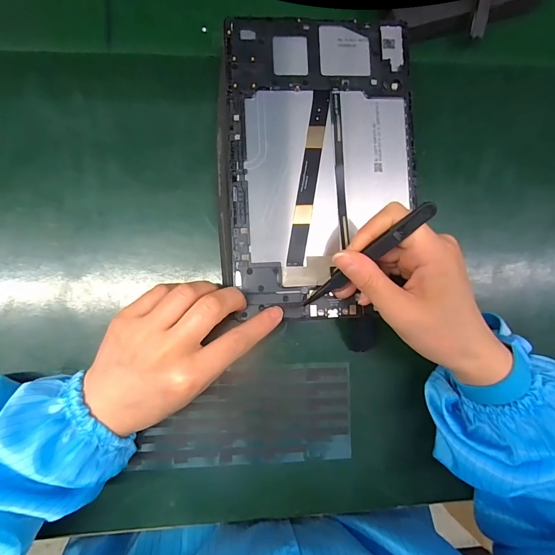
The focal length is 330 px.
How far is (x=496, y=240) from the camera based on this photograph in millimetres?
306

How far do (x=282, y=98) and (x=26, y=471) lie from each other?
0.312m

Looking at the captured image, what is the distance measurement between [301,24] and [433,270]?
0.749ft

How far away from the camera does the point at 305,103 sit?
271 mm

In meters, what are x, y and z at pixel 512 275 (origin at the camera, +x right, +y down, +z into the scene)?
(0.216, -0.001, 0.305)

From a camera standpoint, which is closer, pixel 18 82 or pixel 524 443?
pixel 524 443

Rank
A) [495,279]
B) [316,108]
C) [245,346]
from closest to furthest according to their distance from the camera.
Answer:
[245,346], [316,108], [495,279]

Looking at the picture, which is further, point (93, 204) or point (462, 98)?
point (462, 98)

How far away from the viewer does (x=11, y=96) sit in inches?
10.81

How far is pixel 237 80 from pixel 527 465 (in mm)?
342

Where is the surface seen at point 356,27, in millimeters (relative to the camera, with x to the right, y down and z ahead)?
(66, -208, 277)

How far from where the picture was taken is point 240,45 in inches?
10.48

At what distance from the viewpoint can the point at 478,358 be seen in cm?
22.1

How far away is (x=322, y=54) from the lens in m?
0.273

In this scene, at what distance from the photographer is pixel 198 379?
0.213m

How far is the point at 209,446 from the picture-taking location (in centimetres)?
27.4

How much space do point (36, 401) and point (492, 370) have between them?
299 millimetres

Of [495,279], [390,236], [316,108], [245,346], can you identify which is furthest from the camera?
[495,279]

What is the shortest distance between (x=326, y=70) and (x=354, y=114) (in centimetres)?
4.3

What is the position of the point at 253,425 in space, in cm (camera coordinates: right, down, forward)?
(-2.0, 12.5, 28.2)

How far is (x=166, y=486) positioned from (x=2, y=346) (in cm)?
17.5

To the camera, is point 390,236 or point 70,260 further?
point 70,260

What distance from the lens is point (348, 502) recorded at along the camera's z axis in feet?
0.941
